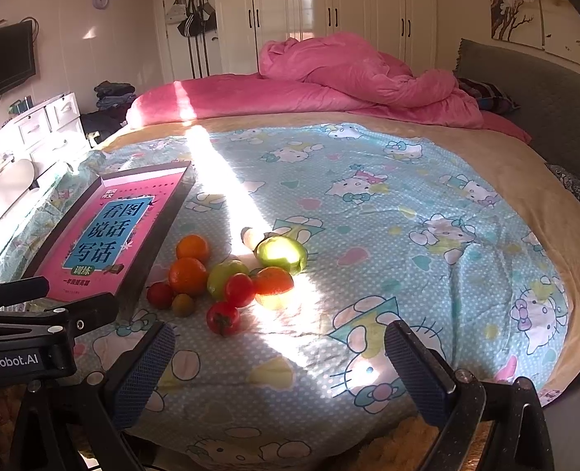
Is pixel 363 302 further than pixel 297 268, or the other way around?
pixel 297 268

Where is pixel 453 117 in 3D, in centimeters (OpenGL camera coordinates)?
(63.9, 46.9, -75.9)

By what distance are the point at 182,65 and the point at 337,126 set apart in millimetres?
3302

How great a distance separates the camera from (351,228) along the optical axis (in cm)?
31.6

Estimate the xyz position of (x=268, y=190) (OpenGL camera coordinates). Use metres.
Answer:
(-0.033, 0.071, -0.396)

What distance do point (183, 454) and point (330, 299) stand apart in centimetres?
28.1

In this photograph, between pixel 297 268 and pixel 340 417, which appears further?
pixel 297 268

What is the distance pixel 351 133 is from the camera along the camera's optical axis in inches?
22.66

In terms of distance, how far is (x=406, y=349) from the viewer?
0.087 meters

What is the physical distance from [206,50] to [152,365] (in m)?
3.625

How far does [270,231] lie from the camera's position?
0.319 metres

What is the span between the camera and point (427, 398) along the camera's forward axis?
0.064 meters

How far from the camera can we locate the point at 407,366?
83 millimetres

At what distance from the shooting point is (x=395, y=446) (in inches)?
5.59

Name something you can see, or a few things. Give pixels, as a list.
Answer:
- wardrobe (325, 15)

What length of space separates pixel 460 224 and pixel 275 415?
35.7 cm

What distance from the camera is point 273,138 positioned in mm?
578

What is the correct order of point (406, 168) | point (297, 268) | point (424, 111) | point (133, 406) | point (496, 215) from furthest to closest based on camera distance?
point (424, 111)
point (406, 168)
point (496, 215)
point (297, 268)
point (133, 406)
